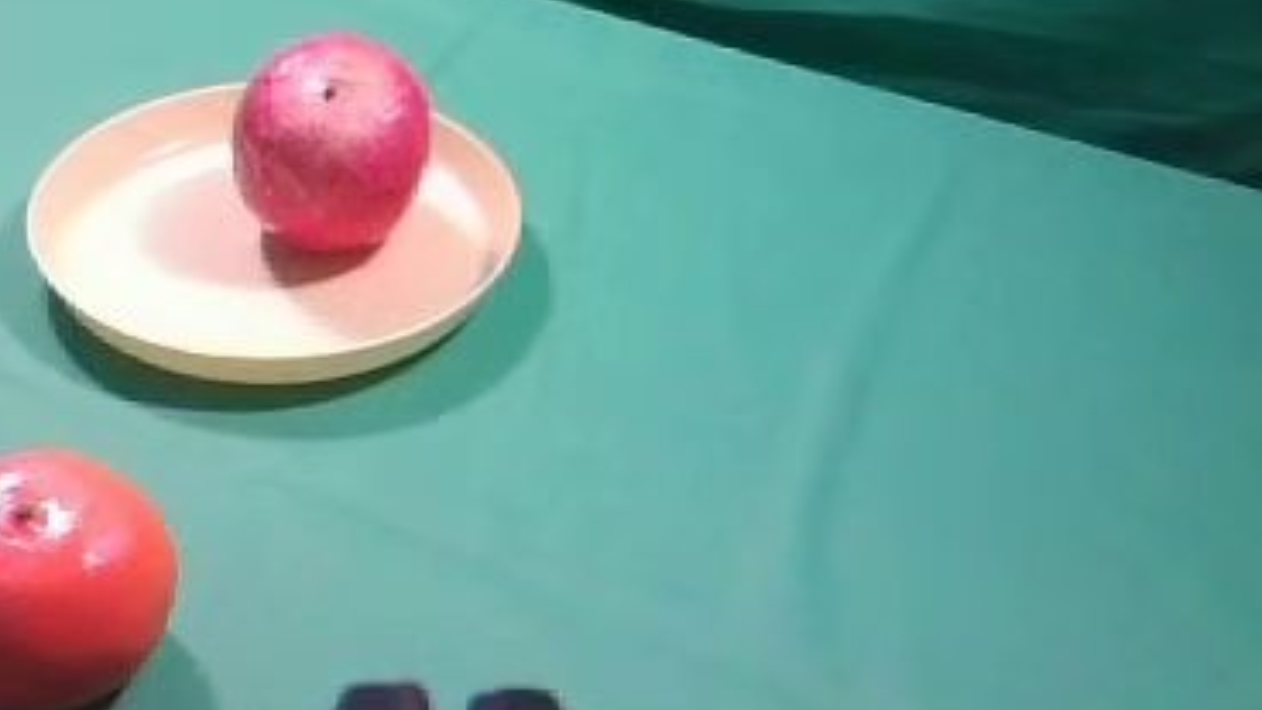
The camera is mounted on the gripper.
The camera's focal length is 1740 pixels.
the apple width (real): 3 inches
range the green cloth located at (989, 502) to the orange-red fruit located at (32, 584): 12 inches
